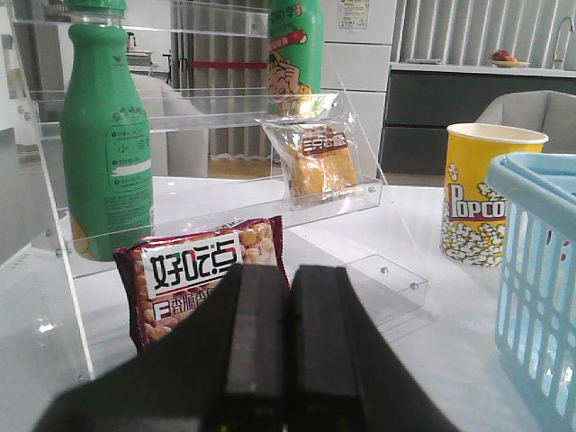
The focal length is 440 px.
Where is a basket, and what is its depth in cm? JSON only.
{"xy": [539, 289], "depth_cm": 33.9}
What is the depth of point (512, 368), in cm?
39.0
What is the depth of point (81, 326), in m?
0.309
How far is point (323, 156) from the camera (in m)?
0.489
